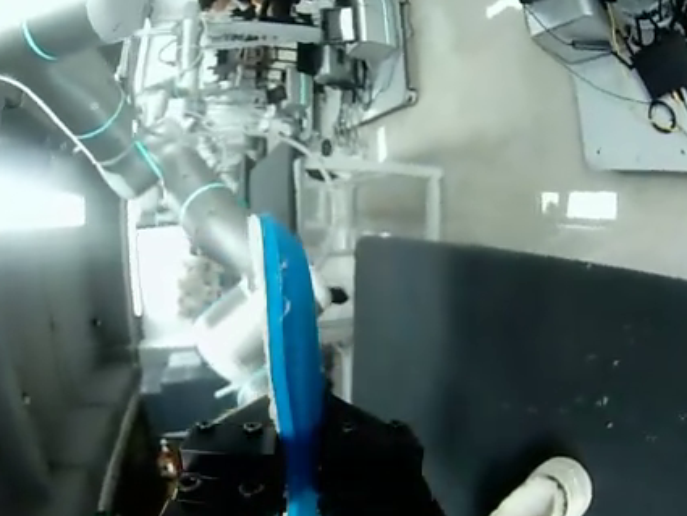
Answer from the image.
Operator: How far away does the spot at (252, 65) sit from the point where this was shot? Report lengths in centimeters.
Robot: About 337.5 centimeters.
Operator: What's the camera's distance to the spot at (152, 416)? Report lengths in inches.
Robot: Approximately 61.8 inches.
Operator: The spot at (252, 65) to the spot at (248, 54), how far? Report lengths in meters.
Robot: 0.175 meters
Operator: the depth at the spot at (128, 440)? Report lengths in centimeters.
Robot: It's about 367.3 centimeters away.
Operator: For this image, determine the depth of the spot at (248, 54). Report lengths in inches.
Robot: 126.5 inches.
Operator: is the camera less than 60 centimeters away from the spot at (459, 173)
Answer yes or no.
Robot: No.
